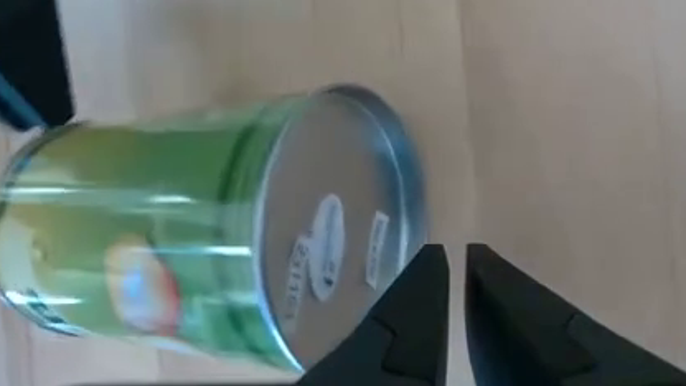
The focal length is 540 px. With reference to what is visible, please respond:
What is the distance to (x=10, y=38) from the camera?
0.531 ft

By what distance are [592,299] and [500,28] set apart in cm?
7.4

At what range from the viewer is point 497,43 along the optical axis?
0.453ft

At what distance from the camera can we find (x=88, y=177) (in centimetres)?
12.7

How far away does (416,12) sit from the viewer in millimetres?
152

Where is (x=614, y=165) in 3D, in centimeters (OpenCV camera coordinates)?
(6.6, -0.7, 12.3)

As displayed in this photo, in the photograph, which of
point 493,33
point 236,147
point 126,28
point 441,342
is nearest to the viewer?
point 441,342

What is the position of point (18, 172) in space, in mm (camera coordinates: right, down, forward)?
(-79, -5, 140)

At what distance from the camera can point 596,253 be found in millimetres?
127

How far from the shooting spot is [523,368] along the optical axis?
0.071m

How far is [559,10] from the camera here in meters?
0.128

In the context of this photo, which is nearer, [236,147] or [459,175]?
[236,147]

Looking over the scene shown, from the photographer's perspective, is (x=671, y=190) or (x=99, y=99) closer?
(x=671, y=190)

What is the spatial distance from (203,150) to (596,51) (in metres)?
0.095

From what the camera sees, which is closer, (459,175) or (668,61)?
(668,61)

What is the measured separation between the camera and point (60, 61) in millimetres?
176

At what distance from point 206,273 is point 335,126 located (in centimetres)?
4.2

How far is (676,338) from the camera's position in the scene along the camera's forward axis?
11.7 cm

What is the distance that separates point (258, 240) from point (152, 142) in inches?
1.56

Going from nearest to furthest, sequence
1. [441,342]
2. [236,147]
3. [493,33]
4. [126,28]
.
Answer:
[441,342] < [236,147] < [493,33] < [126,28]

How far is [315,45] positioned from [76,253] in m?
0.092

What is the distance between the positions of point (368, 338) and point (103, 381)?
0.220 meters

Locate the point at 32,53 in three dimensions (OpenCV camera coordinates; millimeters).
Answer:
(-91, -41, 168)
